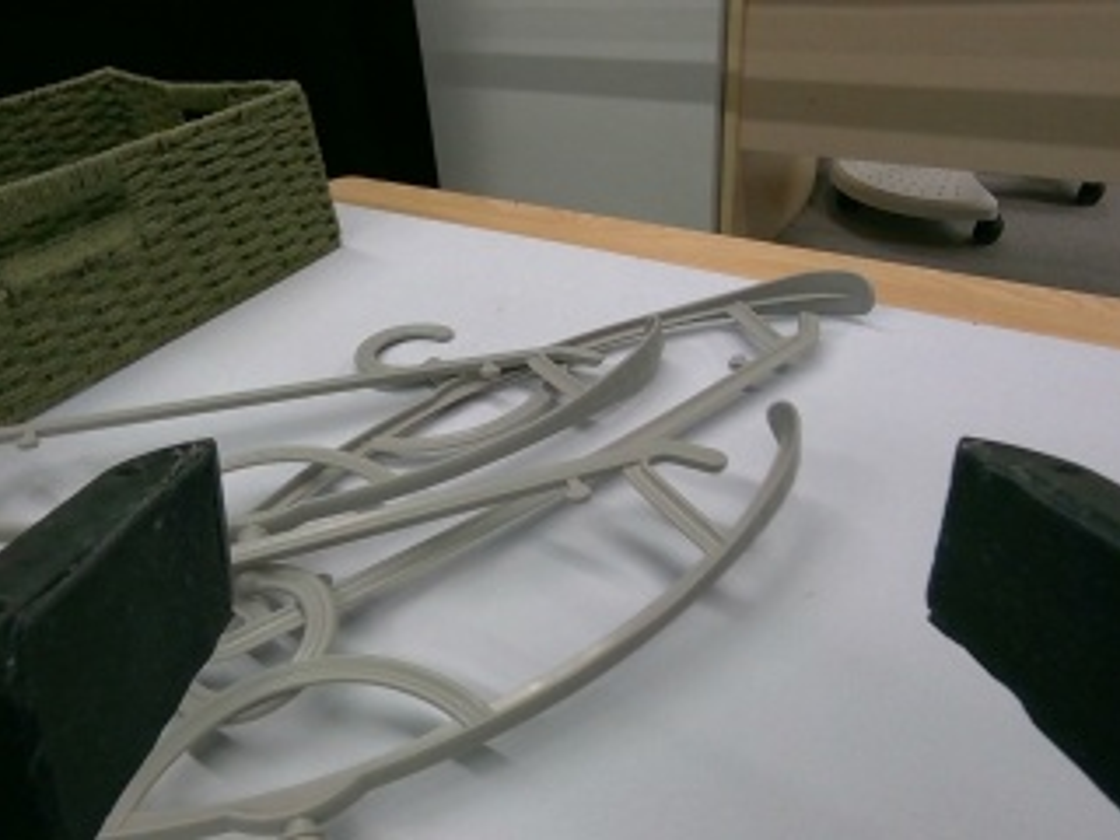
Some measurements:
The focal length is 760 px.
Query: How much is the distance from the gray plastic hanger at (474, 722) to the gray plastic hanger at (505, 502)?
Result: approx 10.3 cm
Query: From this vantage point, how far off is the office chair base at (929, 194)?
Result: Close to 169.6 cm.
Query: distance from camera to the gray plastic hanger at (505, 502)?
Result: Roughly 32.1 cm from the viewpoint.
